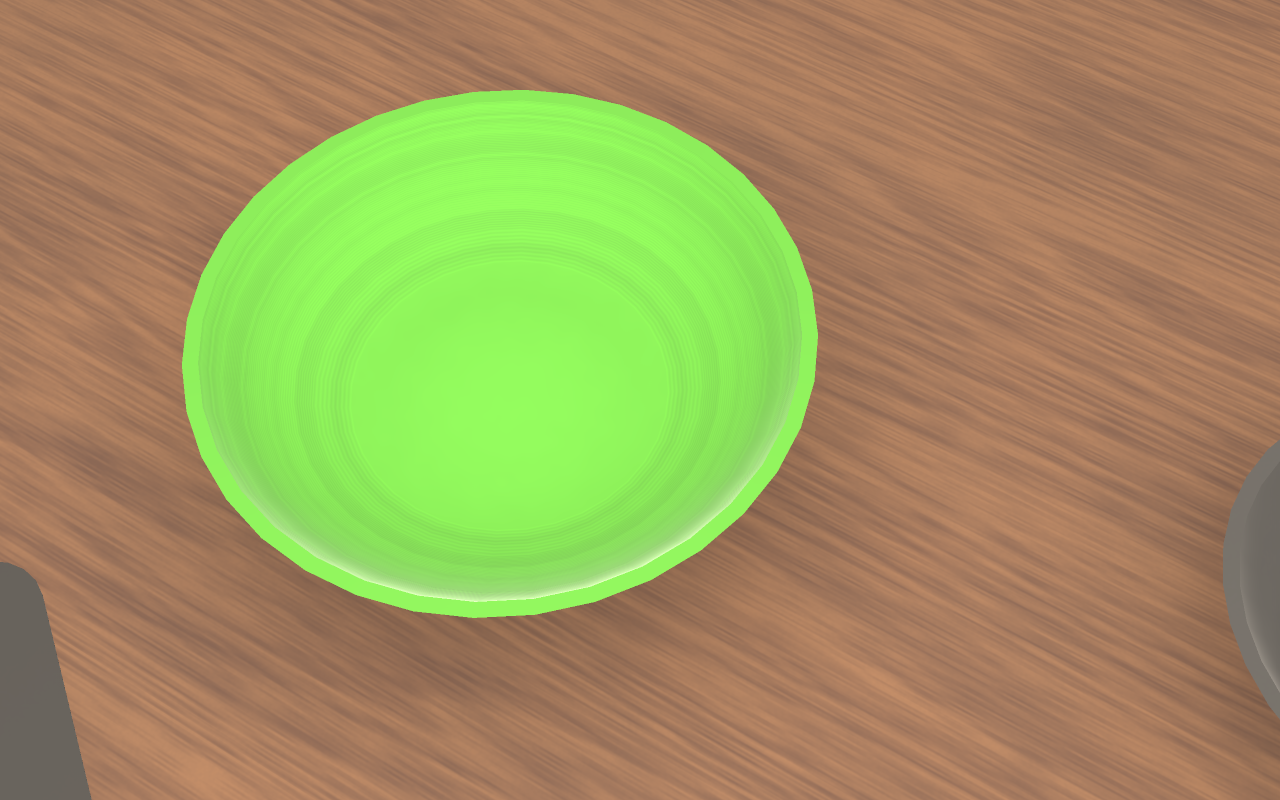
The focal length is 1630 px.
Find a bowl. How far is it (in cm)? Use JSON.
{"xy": [499, 353], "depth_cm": 33.3}
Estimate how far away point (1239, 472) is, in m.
0.323
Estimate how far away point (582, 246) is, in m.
0.345
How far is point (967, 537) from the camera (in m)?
0.315
